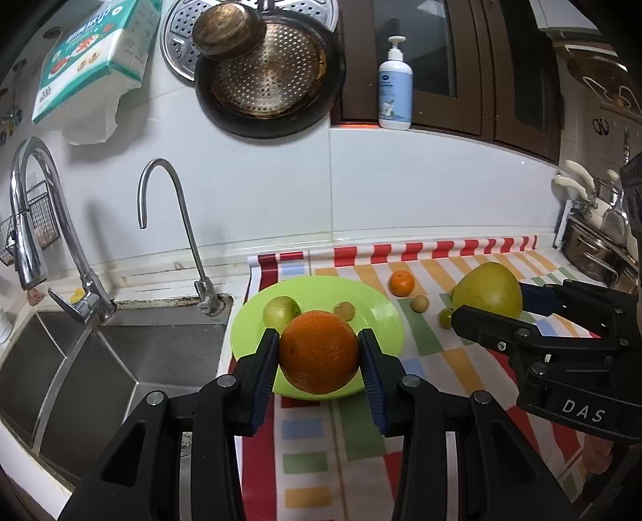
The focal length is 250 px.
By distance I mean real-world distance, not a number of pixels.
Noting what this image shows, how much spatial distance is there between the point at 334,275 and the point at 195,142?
1.101 feet

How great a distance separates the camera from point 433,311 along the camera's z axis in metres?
0.341

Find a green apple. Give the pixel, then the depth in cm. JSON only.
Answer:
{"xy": [280, 310], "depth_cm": 29.0}

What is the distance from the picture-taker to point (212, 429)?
0.054 m

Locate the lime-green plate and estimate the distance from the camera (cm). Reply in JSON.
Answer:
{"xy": [381, 316], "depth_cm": 32.2}

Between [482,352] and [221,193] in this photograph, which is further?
[221,193]

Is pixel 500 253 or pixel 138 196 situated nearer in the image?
pixel 138 196

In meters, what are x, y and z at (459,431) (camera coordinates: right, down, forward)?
(0.049, 0.055, 0.061)

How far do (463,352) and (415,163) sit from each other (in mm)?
321

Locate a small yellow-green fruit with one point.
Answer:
(344, 309)

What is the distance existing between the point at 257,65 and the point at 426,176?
341 millimetres

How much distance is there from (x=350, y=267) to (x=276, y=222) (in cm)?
15.8

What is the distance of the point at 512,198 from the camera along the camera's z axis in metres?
0.433

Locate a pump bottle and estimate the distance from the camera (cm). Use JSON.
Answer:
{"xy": [395, 88], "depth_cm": 31.3}

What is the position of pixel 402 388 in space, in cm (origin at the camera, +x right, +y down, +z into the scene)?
(2.8, 3.9, 7.3)

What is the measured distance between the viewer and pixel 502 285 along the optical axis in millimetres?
109

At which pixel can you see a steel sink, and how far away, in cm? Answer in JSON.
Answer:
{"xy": [120, 360], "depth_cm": 28.9}

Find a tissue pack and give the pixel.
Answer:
(92, 60)

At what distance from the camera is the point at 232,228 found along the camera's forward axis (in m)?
0.419

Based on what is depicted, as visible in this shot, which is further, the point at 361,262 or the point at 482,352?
the point at 361,262

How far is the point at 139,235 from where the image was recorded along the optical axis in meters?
0.396

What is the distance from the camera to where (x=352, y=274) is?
43.3 cm

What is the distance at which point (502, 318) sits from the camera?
9.8 cm
